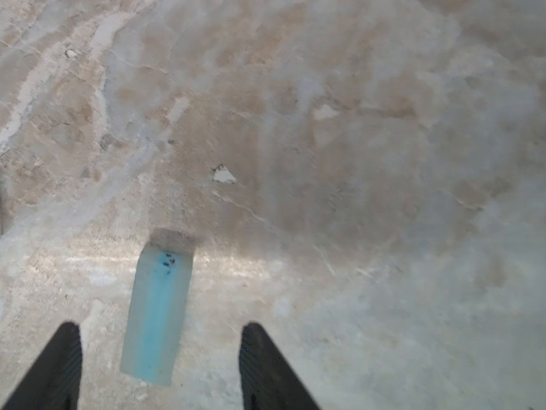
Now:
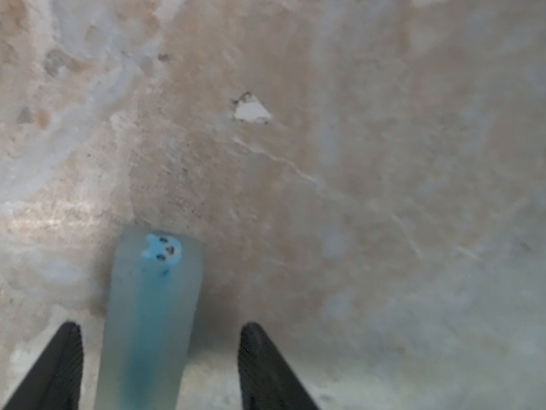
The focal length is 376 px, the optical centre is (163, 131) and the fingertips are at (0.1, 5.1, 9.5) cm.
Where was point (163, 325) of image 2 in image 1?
[166, 310]
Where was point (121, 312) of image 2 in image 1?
[140, 300]
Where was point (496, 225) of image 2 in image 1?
[378, 254]
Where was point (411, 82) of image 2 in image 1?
[317, 162]
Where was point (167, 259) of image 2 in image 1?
[170, 267]
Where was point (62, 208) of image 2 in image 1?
[104, 232]
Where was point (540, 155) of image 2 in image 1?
[399, 210]
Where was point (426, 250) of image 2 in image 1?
[336, 269]
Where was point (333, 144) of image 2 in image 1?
[274, 198]
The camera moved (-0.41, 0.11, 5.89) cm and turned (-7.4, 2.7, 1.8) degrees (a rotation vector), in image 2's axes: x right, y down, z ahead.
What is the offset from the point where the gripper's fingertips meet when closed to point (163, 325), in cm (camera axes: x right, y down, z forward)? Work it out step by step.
In image 1: (166, 310)
Lens distortion: small
Corrected for the turn = (166, 310) rotated by (7.4, -2.7, -1.8) degrees = (153, 254)
Disparity in y = 254 − 325 = -71 px
Pixels from centre = 254 − 131 = 123 px
Depth = (focal length × move down − pixels from centre × move ahead) / disparity = (376 × 0.11 − 123 × 5.89) / (-71) = (41.36 − 724.47) / (-71) = -683.11 / (-71) = 9.6 cm
Right of the camera ≈ 0.0 cm
Down from the camera ≈ 4.6 cm
Offset = (right, down, depth) − fingertips = (0.0, 4.6, 9.6) − (0.1, 5.1, 9.5) = (-0.1, -0.5, 0.1) cm
Between the fingers? yes
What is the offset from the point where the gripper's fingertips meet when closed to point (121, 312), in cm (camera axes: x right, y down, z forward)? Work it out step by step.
In image 1: (140, 300)
Lens distortion: small
Corrected for the turn = (140, 300) rotated by (7.4, -2.7, -1.8) degrees = (128, 246)
Disparity in y = 246 − 312 = -66 px
Pixels from centre = 246 − 131 = 115 px
Depth = (focal length × move down − pixels from centre × move ahead) / disparity = (376 × 0.11 − 115 × 5.89) / (-66) = (41.36 − 677.35) / (-66) = -635.99 / (-66) = 9.6 cm
Right of the camera ≈ -1.1 cm
Down from the camera ≈ 4.3 cm
Offset = (right, down, depth) − fingertips = (-1.1, 4.3, 9.6) − (0.1, 5.1, 9.5) = (-1.2, -0.8, 0.1) cm
Between the fingers? yes
